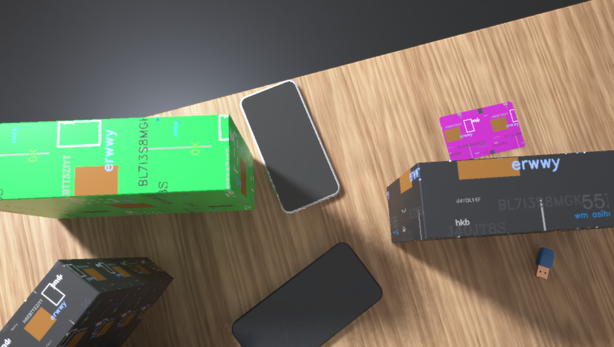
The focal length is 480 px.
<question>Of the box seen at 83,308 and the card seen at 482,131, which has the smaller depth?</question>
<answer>the box</answer>
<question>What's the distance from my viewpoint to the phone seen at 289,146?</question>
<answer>0.530m</answer>
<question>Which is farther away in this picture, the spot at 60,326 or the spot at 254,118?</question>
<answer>the spot at 254,118</answer>
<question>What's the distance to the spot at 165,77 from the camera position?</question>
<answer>1.435m</answer>
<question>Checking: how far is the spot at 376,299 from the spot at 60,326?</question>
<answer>0.299m</answer>
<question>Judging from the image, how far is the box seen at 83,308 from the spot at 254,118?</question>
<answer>0.274m</answer>
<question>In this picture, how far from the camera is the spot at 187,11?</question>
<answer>1.470m</answer>
